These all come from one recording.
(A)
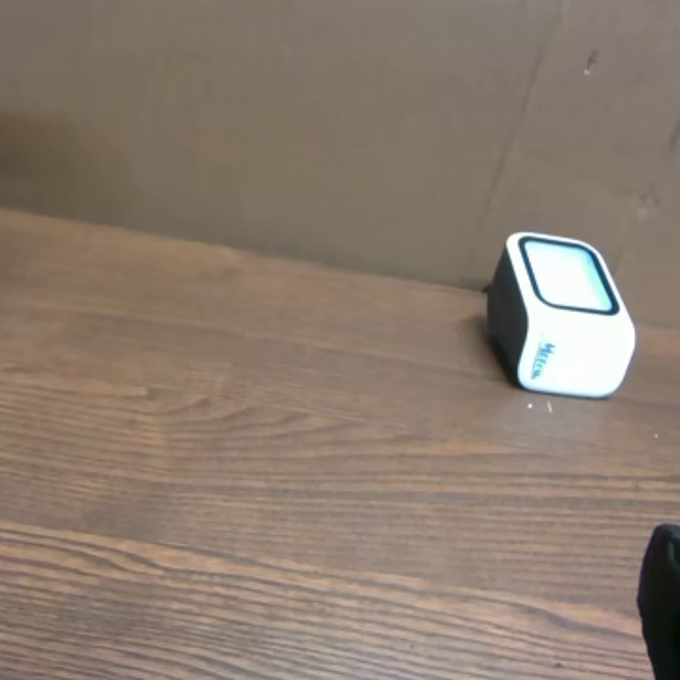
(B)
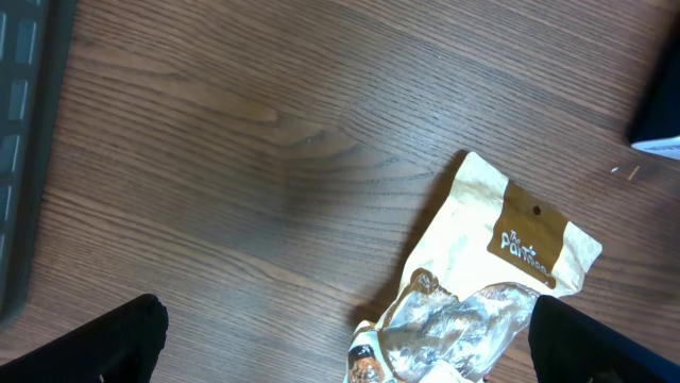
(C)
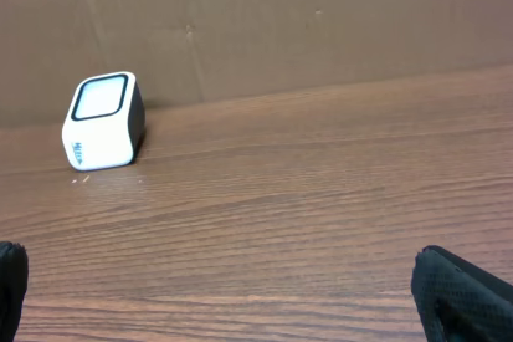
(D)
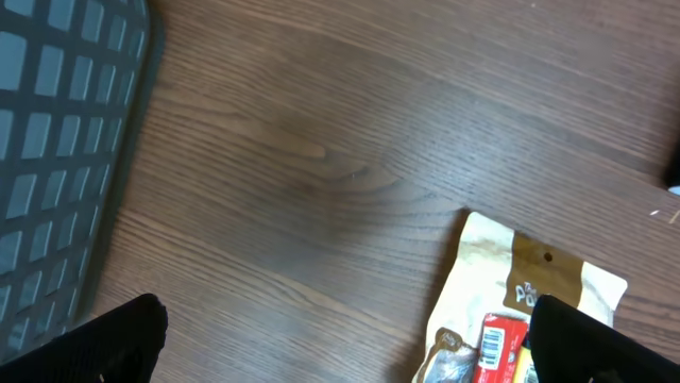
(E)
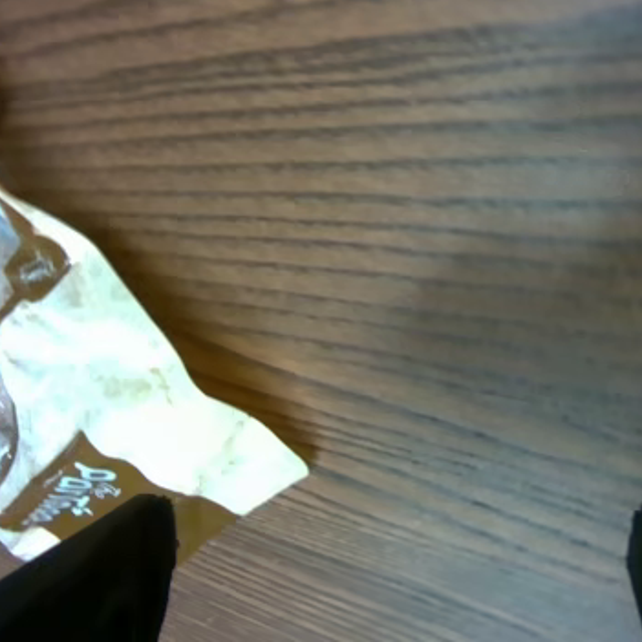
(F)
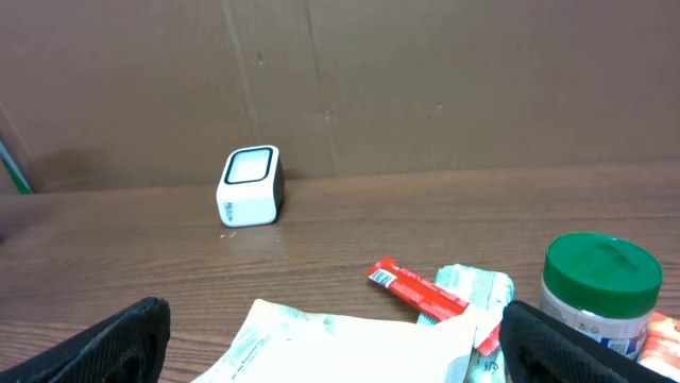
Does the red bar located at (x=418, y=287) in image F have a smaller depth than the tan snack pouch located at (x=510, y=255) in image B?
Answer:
nope
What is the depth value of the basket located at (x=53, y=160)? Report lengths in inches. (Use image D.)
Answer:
8.3 inches
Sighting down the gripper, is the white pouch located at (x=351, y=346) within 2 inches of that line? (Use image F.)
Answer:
nope
